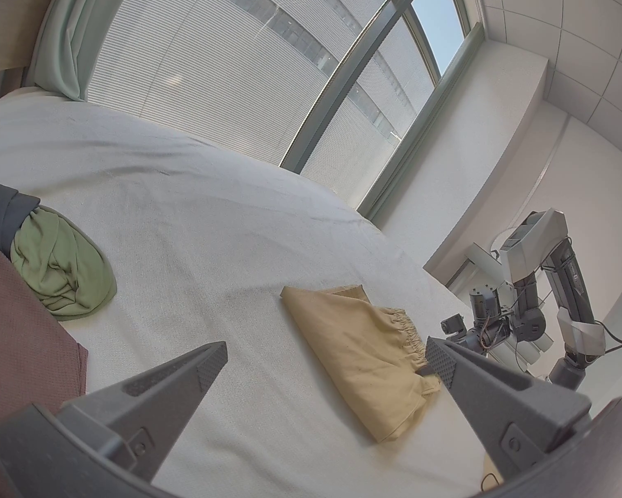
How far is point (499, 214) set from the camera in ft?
6.268

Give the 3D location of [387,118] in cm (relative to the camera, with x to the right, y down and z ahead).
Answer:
(67.6, -116.8, 162.6)

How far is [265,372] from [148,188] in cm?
39.7

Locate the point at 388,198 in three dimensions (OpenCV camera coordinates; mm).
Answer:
(810, -520, 2094)

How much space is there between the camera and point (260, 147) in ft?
4.315

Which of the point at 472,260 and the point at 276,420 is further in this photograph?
the point at 472,260

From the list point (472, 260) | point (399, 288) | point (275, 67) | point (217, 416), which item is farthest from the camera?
point (472, 260)

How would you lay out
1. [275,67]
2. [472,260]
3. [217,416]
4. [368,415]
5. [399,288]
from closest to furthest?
[217,416]
[368,415]
[399,288]
[275,67]
[472,260]

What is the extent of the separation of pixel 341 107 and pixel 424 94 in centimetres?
113.1

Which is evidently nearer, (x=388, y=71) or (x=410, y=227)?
(x=388, y=71)

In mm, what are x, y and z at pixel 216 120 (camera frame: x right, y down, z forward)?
(-546, -726, 1036)

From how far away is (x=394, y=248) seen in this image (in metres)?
1.113

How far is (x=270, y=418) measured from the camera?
17.7cm

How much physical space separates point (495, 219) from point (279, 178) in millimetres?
2483

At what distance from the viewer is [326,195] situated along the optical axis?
135.4 centimetres

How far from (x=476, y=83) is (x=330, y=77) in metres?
1.643

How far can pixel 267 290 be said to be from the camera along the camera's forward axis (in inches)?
13.04

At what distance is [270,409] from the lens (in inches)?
7.31

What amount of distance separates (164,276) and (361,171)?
6.384ft

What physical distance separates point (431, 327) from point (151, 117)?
147.9 cm

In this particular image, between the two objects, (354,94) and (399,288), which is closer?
(399,288)

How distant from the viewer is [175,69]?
0.735m

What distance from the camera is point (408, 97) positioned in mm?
1578
